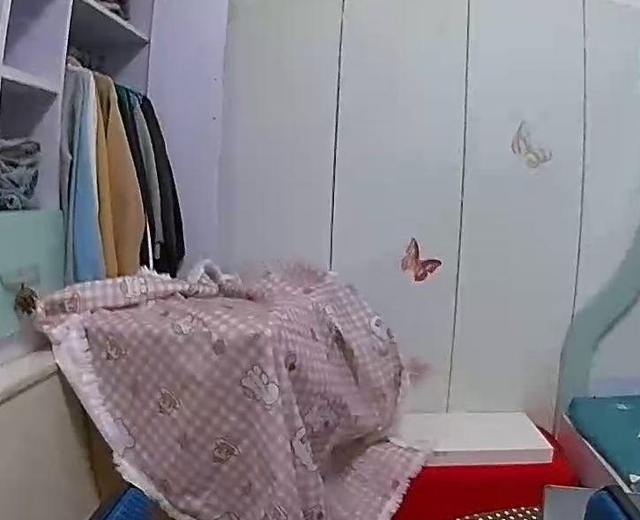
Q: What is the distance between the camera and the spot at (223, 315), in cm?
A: about 102.9 centimeters
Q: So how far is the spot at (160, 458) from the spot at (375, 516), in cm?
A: about 61.2 centimeters
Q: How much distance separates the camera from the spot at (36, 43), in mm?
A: about 1117 millimeters
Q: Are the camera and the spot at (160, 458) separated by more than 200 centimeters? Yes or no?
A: no
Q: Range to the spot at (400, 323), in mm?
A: about 1696 millimeters
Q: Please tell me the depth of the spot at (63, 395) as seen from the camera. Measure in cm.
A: about 97.3 centimeters
